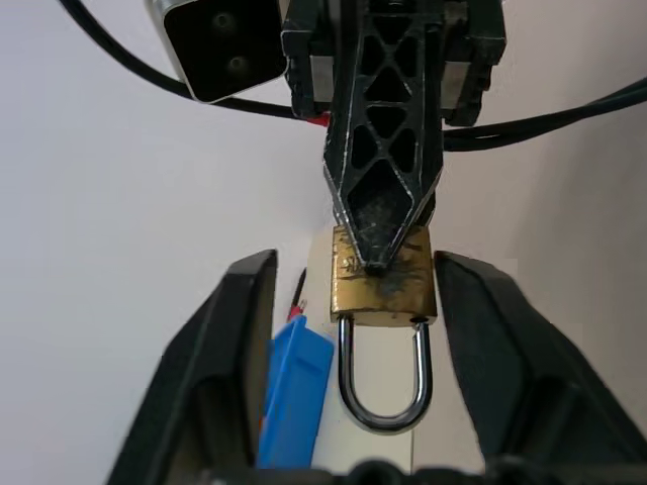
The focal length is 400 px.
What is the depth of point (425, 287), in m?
0.094
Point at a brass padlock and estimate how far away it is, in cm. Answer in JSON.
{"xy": [394, 298], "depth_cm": 9.2}
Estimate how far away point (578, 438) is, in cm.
6.5
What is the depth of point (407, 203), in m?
0.092
